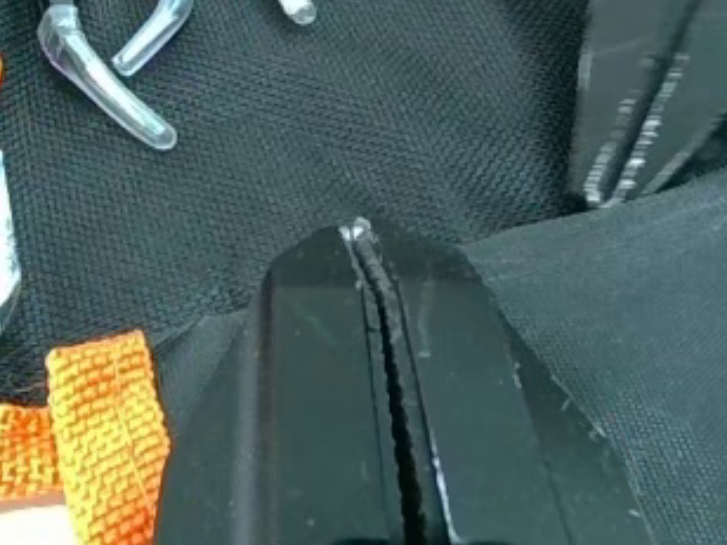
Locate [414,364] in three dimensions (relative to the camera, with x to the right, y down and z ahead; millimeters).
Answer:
(4, 7, 72)

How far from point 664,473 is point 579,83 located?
0.163 feet

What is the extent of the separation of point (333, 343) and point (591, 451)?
20mm

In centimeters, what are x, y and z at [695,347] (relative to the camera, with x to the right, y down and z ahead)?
(3.4, 0.8, 10.2)

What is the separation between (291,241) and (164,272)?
16 millimetres

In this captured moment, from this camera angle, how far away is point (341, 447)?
6.5cm

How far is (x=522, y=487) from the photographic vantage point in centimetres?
6.4

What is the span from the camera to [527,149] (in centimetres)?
12.0

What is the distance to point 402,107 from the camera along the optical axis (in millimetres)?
122

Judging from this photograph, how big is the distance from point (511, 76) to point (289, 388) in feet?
0.227

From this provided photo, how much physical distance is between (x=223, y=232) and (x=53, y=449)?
0.108ft

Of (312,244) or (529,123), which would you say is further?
(529,123)

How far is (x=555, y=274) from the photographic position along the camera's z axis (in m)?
0.105

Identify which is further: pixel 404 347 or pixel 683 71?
pixel 683 71

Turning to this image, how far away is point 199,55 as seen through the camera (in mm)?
126

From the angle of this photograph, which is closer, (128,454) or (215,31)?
(128,454)

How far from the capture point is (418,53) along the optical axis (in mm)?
126

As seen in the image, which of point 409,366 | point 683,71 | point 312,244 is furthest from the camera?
point 683,71

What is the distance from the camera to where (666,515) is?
94 millimetres

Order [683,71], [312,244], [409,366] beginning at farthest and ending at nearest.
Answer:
[683,71] → [312,244] → [409,366]

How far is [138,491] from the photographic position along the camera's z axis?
87 mm

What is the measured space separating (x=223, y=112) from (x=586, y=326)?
0.176 ft

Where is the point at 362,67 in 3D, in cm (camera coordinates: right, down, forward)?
(0.0, -2.8, 12.5)
